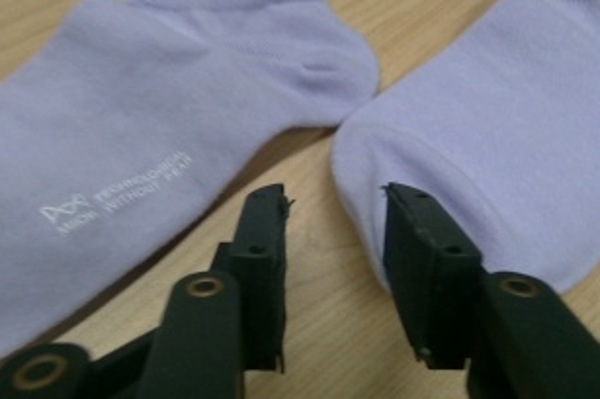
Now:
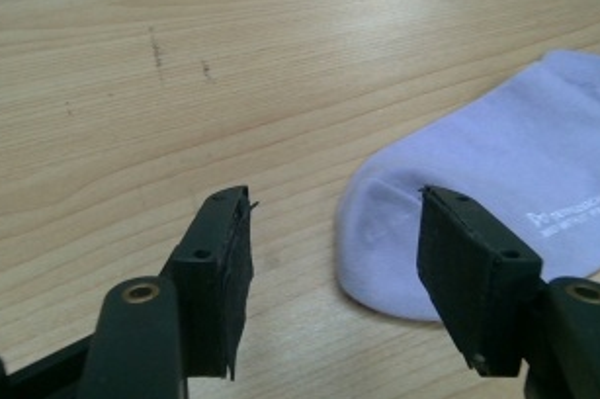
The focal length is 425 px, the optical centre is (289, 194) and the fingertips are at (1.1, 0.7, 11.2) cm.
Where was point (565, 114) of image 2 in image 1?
[137, 54]
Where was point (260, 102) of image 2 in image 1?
out of view
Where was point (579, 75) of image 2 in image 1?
out of view
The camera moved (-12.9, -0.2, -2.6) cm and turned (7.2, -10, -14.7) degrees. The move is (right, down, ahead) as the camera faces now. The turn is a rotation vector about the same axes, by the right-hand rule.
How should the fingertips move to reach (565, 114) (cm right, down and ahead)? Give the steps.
Same point in image 1: (137, 54)
Lens distortion: small
Corrected for the turn = (137, 54) rotated by (-7.2, 10, 14.7) degrees = (250, 93)
Parallax in x = 250 - 565 = -315 px
Pixels from centre = 250 - 289 = -39 px
Depth = (focal length * move right - pixels from centre * move ahead) / parallax = (425 * (-12.9) - (-39) * (-2.6)) / (-315) = (-5482.5 - 101.4) / (-315) = -5583.9 / (-315) = 17.7 cm
Right of the camera ≈ 11.7 cm
Down from the camera ≈ -3.4 cm
From the fingertips = (right, down, depth) - fingertips = (11.7, -3.4, 17.7) - (1.1, 0.7, 11.2) = (10.6, -4.1, 6.5) cm
Between the fingers? no
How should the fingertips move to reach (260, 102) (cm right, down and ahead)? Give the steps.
Same point in image 1: out of view, so can't triangulate
Estimated depth ≈ 18.6 cm
Right of the camera = (x - centre x) * depth / focal length = (260 - 289) * 18.6 / 425 = -1.3 cm
Down from the camera = (y - centre y) * depth / focal length = (102 - 194) * 18.6 / 425 = -4.0 cm
From the fingertips = (right, down, depth) - fingertips = (-1.3, -4.0, 18.6) - (1.1, 0.7, 11.2) = (-2.4, -4.7, 7.4) cm
Between the fingers? no
